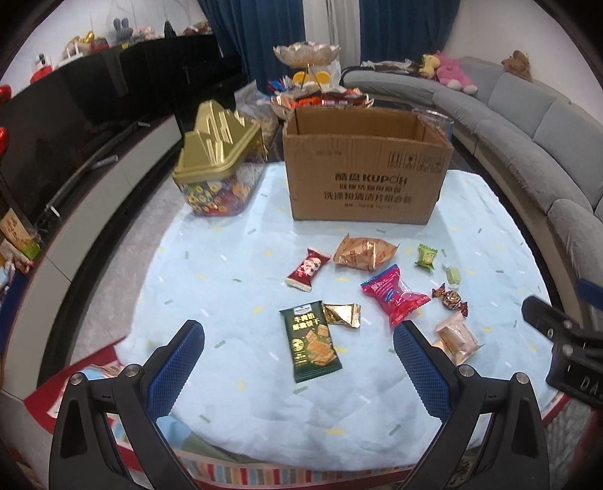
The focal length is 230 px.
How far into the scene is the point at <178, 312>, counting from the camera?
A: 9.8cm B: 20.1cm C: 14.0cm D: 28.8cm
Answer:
D: 28.8cm
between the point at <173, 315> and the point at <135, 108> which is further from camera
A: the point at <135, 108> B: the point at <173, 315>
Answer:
A: the point at <135, 108>
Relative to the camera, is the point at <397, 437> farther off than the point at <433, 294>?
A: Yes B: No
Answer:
B: No
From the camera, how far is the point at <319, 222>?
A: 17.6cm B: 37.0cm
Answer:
B: 37.0cm
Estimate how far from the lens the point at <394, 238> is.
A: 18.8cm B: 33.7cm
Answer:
B: 33.7cm
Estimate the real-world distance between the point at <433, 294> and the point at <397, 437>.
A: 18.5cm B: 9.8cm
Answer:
A: 18.5cm
